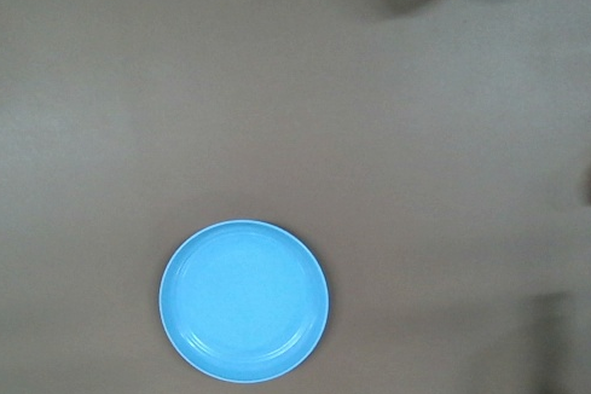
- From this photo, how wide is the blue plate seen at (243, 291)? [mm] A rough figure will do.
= 199
